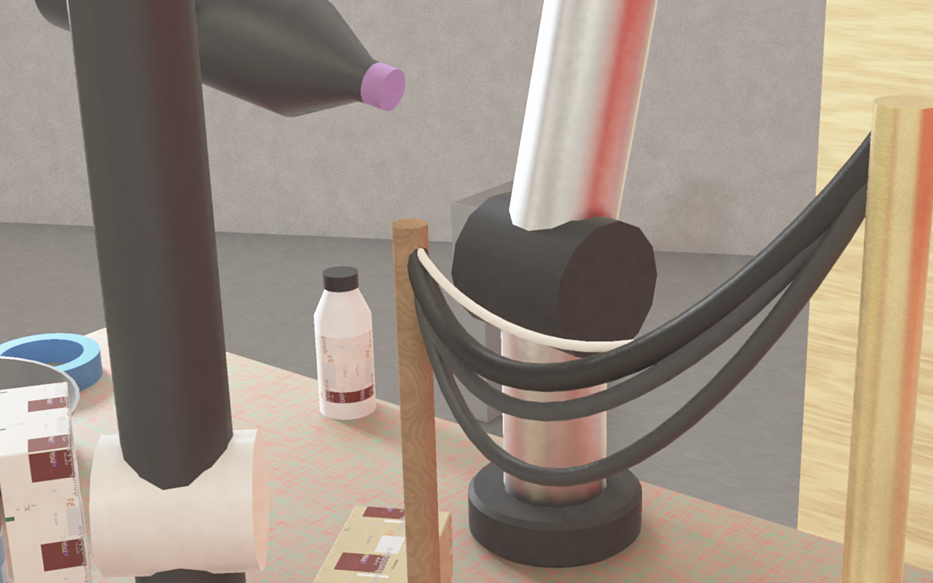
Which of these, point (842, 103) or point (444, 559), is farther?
point (842, 103)

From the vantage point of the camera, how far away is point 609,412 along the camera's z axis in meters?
3.461

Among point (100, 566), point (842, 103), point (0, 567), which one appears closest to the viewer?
point (100, 566)

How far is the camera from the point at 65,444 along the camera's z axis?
79.3 cm

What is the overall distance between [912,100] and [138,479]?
0.493m

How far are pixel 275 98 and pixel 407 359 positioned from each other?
1.217 feet

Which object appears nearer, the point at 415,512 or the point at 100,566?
the point at 415,512

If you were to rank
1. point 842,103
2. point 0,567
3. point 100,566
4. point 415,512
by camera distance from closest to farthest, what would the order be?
point 415,512, point 100,566, point 0,567, point 842,103

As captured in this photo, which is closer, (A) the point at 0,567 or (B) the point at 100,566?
(B) the point at 100,566

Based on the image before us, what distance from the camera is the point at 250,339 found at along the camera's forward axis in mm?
3967

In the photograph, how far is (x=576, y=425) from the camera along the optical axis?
39.97 inches

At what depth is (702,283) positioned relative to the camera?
4.298 meters

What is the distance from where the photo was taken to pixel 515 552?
102.4 cm

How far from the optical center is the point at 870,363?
0.471 metres

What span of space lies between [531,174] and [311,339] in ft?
9.885

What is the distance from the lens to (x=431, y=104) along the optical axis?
459.1 centimetres

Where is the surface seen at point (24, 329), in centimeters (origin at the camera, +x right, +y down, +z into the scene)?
(-121.3, 10.5, 407.8)

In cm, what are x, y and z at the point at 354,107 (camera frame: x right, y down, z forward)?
(-35.0, -57.6, 464.9)

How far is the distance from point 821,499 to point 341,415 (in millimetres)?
1396

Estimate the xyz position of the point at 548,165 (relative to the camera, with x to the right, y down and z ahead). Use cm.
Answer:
(5.3, -8.2, 97.0)

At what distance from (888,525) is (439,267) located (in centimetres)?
401.1

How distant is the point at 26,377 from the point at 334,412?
271 mm

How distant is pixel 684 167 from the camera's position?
14.704 ft
